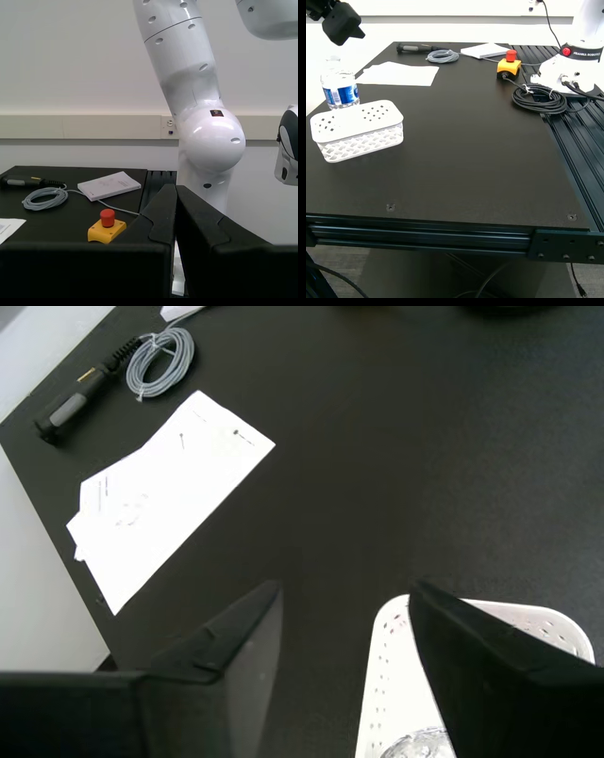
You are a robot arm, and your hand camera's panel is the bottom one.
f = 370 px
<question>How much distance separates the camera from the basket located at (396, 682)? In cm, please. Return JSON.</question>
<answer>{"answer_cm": 30}</answer>
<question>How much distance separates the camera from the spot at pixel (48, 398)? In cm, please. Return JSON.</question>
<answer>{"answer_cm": 78}</answer>
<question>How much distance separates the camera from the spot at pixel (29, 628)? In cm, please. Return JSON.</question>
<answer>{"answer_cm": 108}</answer>
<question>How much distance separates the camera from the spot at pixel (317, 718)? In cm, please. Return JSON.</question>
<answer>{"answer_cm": 32}</answer>
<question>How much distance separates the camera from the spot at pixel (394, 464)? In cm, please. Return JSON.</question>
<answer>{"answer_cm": 39}</answer>
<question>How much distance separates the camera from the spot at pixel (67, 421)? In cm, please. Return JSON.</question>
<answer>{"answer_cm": 67}</answer>
